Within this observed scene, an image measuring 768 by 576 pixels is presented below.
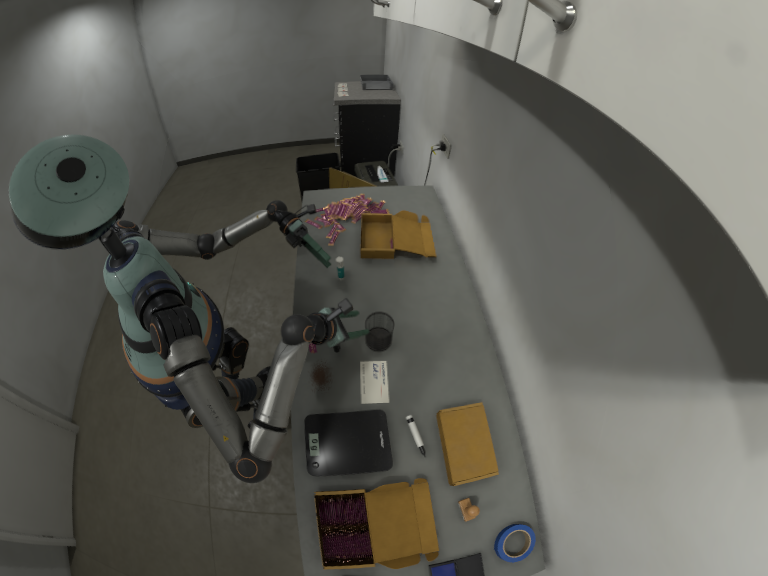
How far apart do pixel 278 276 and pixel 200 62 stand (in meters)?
2.544

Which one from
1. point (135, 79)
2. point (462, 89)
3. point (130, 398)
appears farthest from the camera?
point (135, 79)

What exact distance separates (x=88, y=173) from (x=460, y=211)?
117.7cm

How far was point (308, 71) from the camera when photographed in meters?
2.422

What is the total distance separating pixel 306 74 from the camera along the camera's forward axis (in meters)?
2.445

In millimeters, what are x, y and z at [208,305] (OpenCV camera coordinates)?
(-500, 50, 745)

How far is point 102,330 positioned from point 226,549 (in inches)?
72.39

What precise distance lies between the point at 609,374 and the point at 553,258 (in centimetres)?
28.5

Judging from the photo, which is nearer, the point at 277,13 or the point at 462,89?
the point at 462,89

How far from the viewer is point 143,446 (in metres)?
1.168

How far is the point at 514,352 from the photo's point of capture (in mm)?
791

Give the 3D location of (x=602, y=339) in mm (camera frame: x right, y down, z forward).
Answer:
(410, 97, 447)

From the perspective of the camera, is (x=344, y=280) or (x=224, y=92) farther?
(x=224, y=92)

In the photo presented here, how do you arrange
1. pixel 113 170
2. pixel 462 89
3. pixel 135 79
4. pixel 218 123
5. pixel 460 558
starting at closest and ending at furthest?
pixel 113 170, pixel 460 558, pixel 462 89, pixel 135 79, pixel 218 123

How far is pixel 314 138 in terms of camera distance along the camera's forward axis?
10.122 feet

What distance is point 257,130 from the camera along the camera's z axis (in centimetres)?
285.7

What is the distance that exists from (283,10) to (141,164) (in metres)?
2.101

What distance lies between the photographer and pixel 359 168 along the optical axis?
2.006 meters

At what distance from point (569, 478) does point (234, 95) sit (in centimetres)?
378.2

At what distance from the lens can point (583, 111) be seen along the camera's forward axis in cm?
40.8

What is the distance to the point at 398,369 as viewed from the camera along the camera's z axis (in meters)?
0.838

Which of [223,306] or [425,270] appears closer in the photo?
[425,270]

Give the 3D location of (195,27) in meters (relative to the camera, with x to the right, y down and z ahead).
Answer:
(-1.869, -2.583, 1.696)
